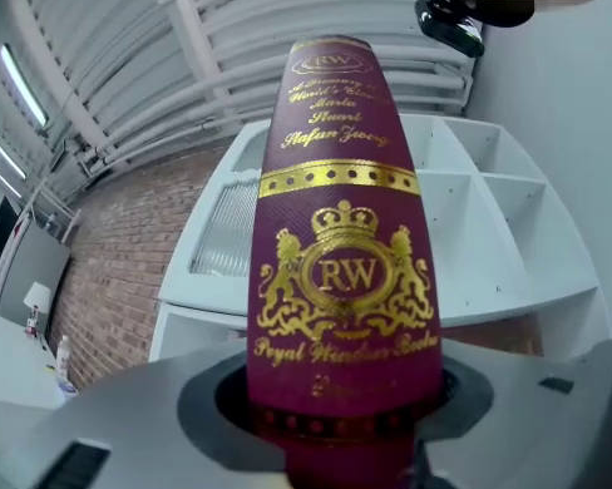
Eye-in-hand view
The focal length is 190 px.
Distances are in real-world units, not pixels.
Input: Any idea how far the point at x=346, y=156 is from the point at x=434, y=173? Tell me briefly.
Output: About 16.9 in apart.
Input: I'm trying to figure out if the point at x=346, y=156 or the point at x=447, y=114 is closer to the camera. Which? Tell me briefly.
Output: The point at x=346, y=156 is closer to the camera.
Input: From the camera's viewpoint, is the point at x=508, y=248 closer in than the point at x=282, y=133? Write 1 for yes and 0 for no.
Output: 0
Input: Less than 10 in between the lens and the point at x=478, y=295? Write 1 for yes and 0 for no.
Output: 0
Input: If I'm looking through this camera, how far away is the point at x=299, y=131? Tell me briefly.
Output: Around 2.7 in.
